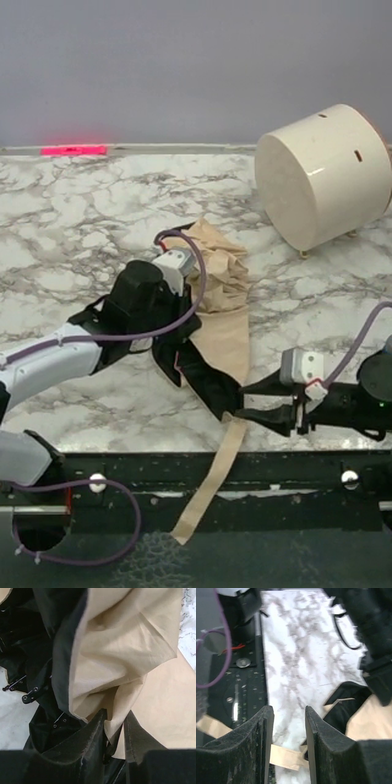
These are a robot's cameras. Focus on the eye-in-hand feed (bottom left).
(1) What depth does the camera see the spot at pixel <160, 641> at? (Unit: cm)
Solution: Maybe 10.8 cm.
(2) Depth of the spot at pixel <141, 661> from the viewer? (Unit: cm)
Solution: The spot at pixel <141, 661> sits about 11.4 cm away.
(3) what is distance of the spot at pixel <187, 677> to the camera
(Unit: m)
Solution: Depth: 0.233 m.
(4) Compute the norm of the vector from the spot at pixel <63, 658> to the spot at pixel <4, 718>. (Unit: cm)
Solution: I get 11.6 cm.
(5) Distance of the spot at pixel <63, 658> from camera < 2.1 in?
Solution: No.
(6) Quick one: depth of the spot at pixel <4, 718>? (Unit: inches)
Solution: That's 7.8 in.
